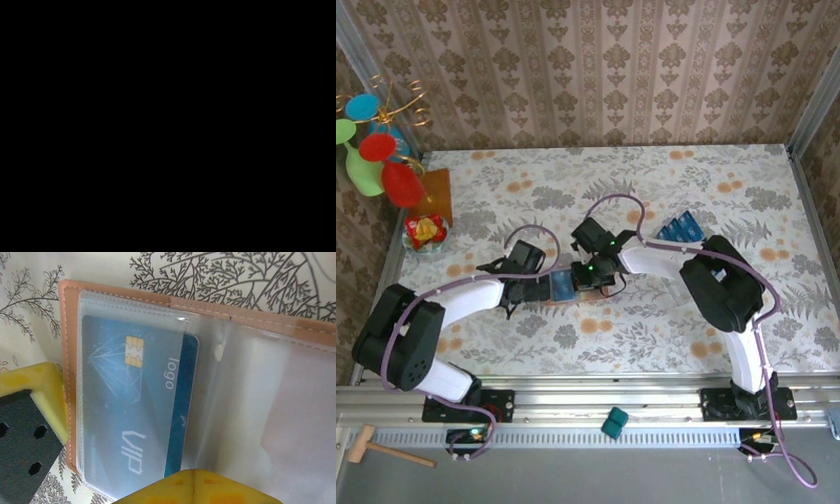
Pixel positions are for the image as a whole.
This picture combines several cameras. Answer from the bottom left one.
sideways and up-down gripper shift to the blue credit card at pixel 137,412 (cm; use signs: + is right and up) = [-2.4, 2.4]
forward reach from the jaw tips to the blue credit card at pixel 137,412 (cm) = 1.4
